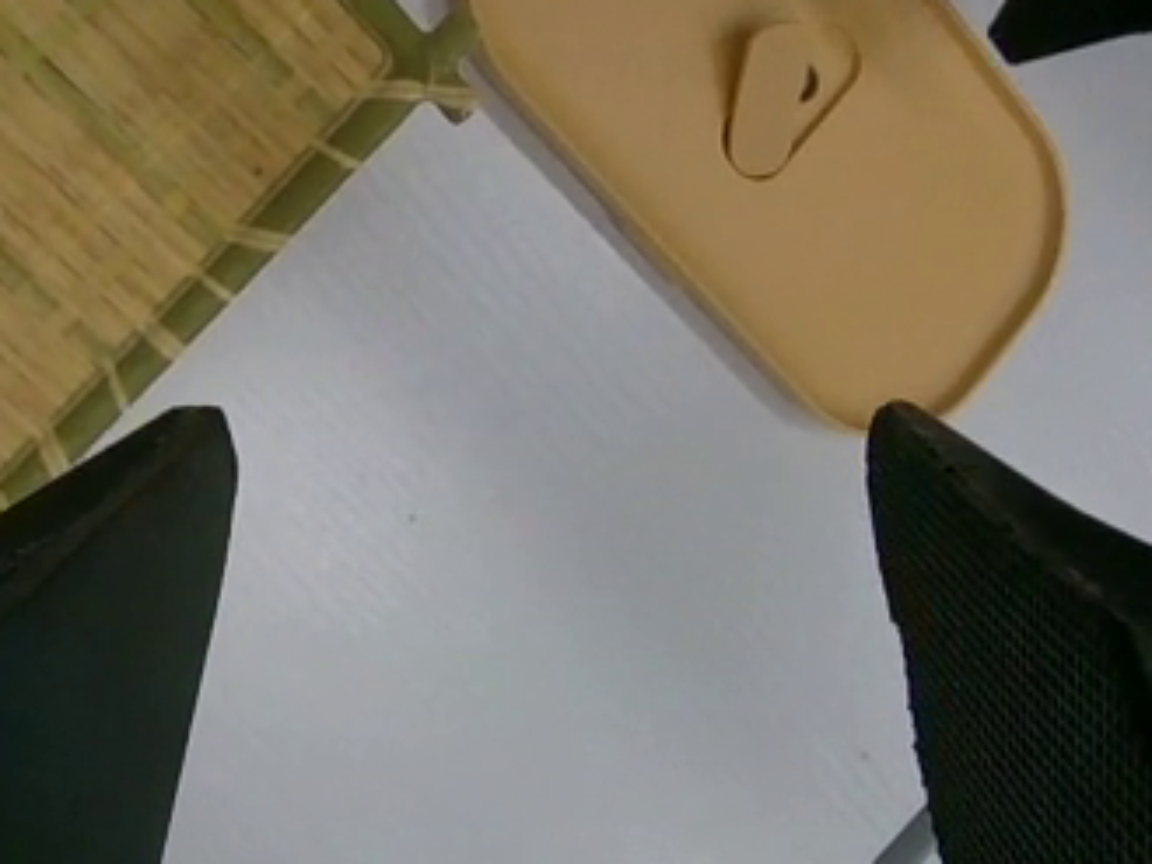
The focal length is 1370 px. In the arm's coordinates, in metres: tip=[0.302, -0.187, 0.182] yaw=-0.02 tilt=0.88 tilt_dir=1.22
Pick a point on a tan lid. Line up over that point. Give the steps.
Tan lid: at (702, 8)
Spot straight below the gripper: (276, 316)
Gap right in the picture ≈ 0.103 m
Gap up in the picture ≈ 0.071 m
Picture right, in the arm's axes = (cos(yaw), sin(yaw)) = (cos(-0.02), sin(-0.02)) = (1.000, -0.020)
Picture up, in the arm's axes = (-sin(yaw), cos(yaw)) = (0.020, 1.000)
Move = gap right * picture right + gap up * picture up = 0.103 * (1.000, -0.020) + 0.071 * (0.020, 1.000) = (0.104, 0.069) m
Target = tip + move = (0.302, -0.187) + (0.104, 0.069) = (0.406, -0.118) m
Distance to move = sqrt(0.104^2 + 0.069^2) = 0.125 m
Already lined up (within 0.02 m)? 0.125 >= 0.02, so no
